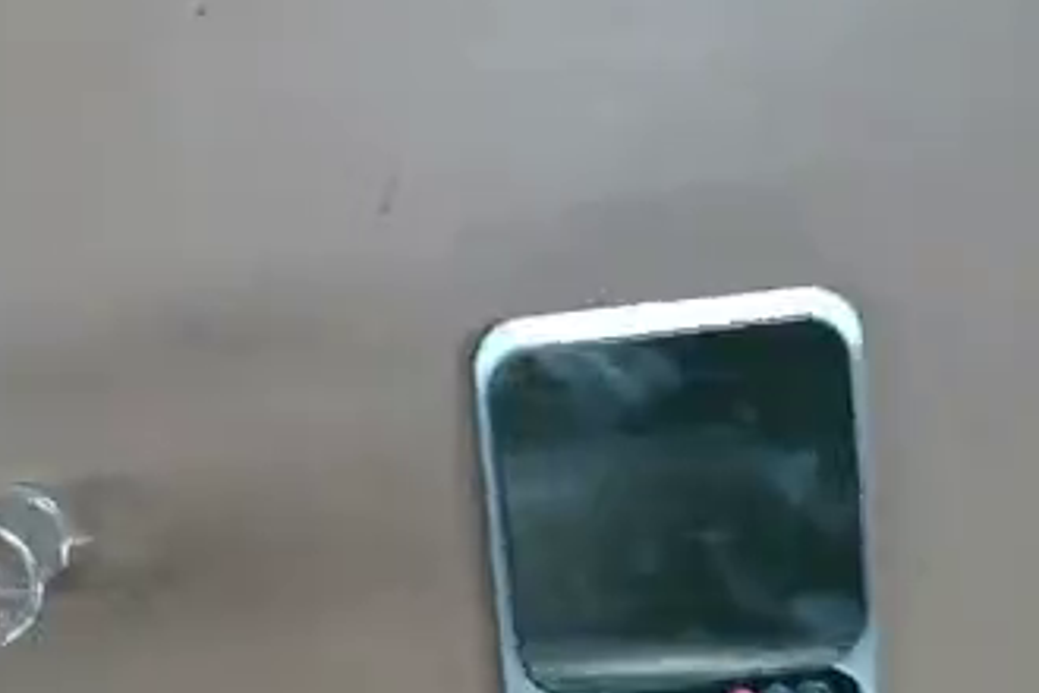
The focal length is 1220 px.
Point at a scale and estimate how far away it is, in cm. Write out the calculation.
Position in the image: (672, 445)
Endpoints: (494, 567), (860, 533)
Size in pixels = sqrt((860 - 494)^2 + (567 - 533)^2) = 368 px
Physical size ≈ 14.3 cm
Distance from the camera = focal length * physical size / size in pixels = 1220 * 14.3 / 368 = 47.4 cm
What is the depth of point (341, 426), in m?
0.481
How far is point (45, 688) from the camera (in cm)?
49.5
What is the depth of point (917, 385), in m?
0.482
